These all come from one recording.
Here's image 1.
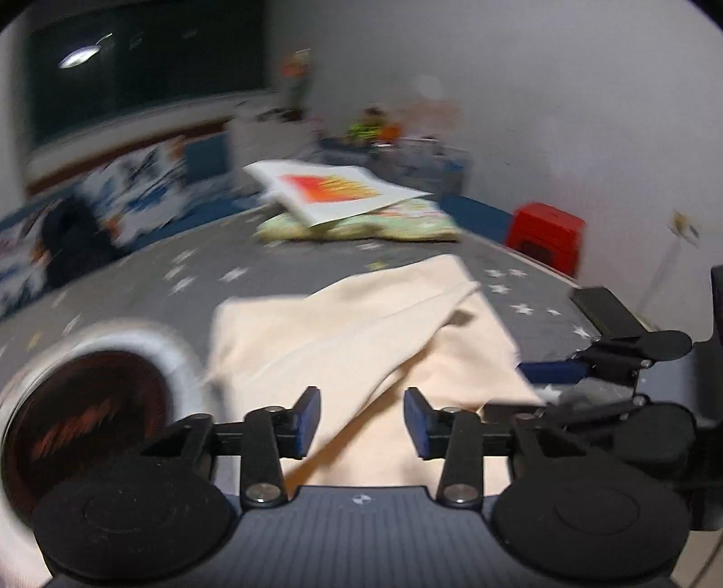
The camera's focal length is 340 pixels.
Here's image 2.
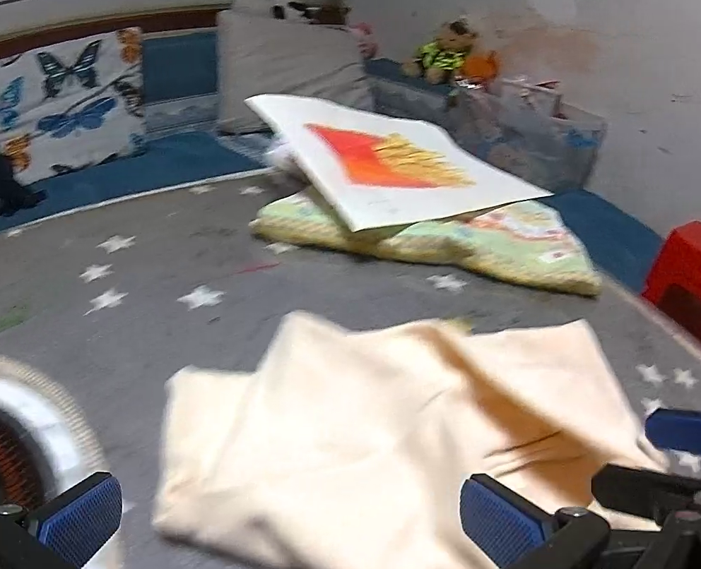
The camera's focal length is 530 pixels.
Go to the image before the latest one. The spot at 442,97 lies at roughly 51.4 inches from the camera.
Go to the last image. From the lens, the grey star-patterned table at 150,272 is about 15.6 inches away.
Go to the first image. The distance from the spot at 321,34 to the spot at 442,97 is 40.4 inches.
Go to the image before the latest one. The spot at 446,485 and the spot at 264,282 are 12.9 inches apart.
